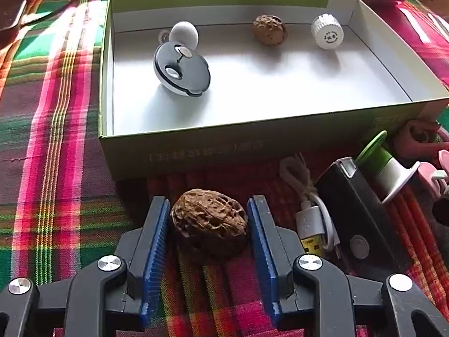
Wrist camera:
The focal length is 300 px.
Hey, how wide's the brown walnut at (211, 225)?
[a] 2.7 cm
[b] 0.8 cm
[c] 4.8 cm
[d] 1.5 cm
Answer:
a
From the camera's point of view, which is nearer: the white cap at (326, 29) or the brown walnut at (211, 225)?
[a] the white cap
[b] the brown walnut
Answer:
b
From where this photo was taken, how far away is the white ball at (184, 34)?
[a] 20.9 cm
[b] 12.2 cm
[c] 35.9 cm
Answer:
a
